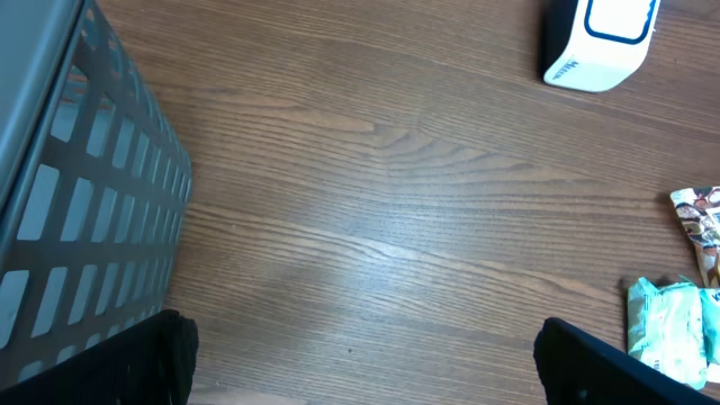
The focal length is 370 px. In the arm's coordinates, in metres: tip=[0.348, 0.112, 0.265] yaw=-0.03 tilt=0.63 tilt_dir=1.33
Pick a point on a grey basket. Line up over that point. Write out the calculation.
Grey basket: at (96, 181)
Going straight down, the gripper lands at: (318, 281)
Offset right in the image ~ -0.104 m
Offset up in the image ~ 0.051 m
Image right, in the arm's axes = (cos(yaw), sin(yaw)) = (cos(-0.03), sin(-0.03)) = (1.000, -0.030)
Image up, in the arm's axes = (-sin(yaw), cos(yaw)) = (0.030, 1.000)
Move = offset right * image right + offset up * image up = -0.104 * (1.000, -0.030) + 0.051 * (0.030, 1.000) = (-0.102, 0.054) m
New position = tip + move = (0.348, 0.112) + (-0.102, 0.054) = (0.246, 0.166) m
Distance to move = sqrt((-0.102)**2 + 0.054**2) = 0.115 m
Lined up before the move (within 0.02 m)? 0.115 >= 0.02, so no
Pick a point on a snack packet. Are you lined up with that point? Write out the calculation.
Snack packet: at (666, 343)
Going straight down, the gripper lands at: (318, 281)
Offset right in the image ~ 0.362 m
Offset up in the image ~ -0.063 m
Image right, in the arm's axes = (cos(yaw), sin(yaw)) = (cos(-0.03), sin(-0.03)) = (1.000, -0.030)
Image up, in the arm's axes = (-sin(yaw), cos(yaw)) = (0.030, 1.000)
Move = offset right * image right + offset up * image up = 0.362 * (1.000, -0.030) + (-0.063) * (0.030, 1.000) = (0.360, -0.074) m
New position = tip + move = (0.348, 0.112) + (0.360, -0.074) = (0.708, 0.038) m
Distance to move = sqrt(0.360**2 + (-0.074)**2) = 0.368 m
Lined up (within 0.02 m)? 0.368 >= 0.02, so no
